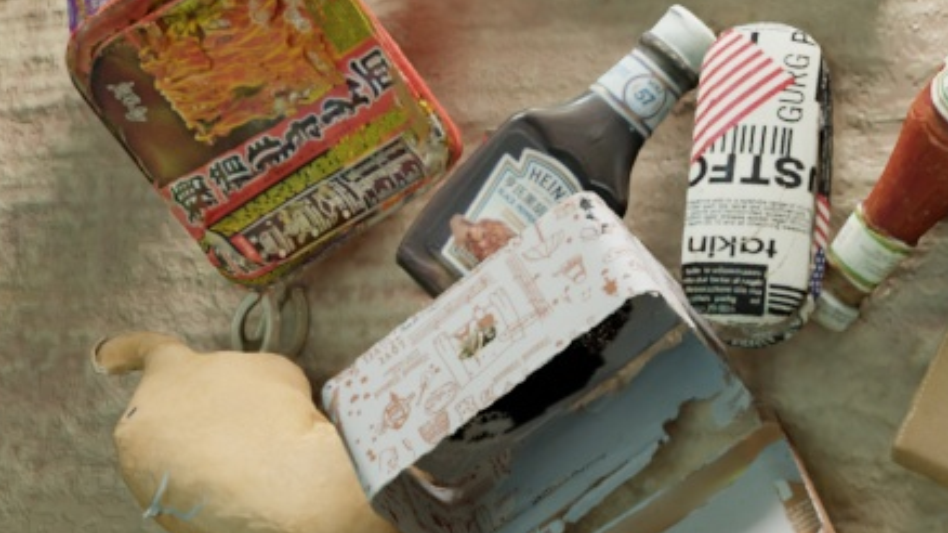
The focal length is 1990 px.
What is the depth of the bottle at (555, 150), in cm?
101.5
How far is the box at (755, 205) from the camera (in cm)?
98.2
